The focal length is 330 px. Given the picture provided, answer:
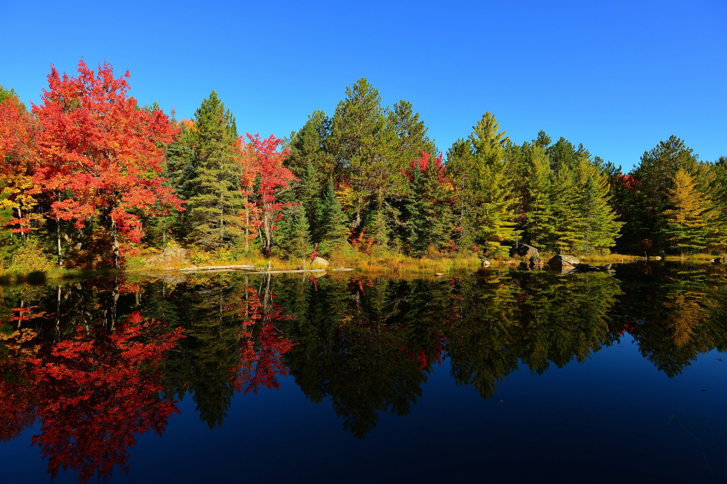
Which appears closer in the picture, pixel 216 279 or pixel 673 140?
pixel 216 279

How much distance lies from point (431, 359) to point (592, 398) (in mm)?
3557

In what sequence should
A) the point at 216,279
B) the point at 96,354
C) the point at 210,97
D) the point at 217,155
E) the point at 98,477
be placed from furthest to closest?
the point at 210,97 → the point at 217,155 → the point at 216,279 → the point at 96,354 → the point at 98,477

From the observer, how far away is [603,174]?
58543mm

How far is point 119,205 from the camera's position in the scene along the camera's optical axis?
24403 mm

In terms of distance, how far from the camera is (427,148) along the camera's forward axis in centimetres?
4543

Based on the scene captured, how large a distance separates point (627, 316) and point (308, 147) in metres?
37.1

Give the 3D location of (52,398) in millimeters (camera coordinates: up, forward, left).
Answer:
(-3087, 6575, 6135)

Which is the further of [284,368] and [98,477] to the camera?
[284,368]

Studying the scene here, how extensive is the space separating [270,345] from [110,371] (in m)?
3.76

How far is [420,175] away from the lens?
33230mm

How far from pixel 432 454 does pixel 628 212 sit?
6026cm

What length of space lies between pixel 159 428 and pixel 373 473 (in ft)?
12.8

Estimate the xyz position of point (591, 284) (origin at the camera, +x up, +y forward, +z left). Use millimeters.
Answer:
(-2717, 21093, -14761)

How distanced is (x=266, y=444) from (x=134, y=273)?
2608cm

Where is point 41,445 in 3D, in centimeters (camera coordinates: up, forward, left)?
(-324, 529, 511)

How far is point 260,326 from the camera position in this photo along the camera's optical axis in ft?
38.4

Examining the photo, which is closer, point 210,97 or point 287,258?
point 287,258

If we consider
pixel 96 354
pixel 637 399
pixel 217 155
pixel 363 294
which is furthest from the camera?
pixel 217 155

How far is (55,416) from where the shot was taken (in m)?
5.98

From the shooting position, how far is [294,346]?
9.70m

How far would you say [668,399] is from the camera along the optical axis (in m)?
6.66

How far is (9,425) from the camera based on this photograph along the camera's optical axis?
5.86m
